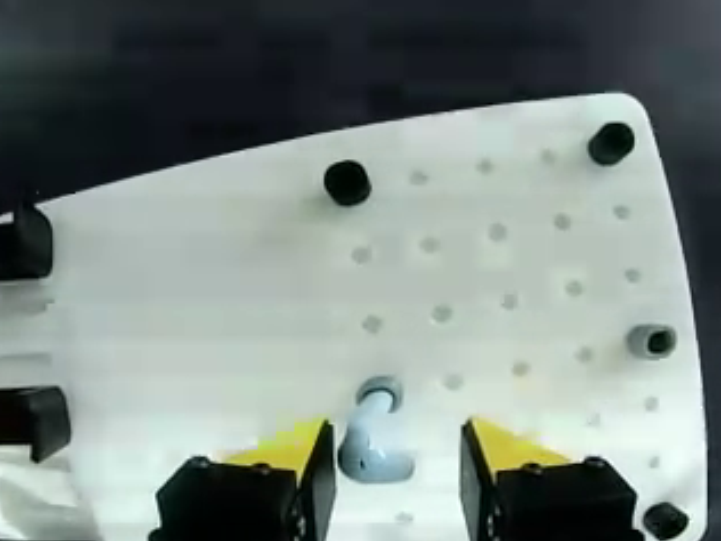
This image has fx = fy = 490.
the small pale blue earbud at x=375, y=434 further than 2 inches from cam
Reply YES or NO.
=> YES.
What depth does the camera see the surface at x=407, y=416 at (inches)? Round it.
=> 5 inches.
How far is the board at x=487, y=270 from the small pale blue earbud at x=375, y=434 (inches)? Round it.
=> 2 inches.
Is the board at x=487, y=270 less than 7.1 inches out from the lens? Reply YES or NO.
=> YES.
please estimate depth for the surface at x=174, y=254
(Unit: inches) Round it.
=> 6 inches.
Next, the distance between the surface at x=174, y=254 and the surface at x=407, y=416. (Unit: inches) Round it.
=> 3 inches.
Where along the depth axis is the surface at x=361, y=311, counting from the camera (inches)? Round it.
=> 5 inches.
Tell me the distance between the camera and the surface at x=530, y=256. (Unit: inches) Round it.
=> 5 inches.
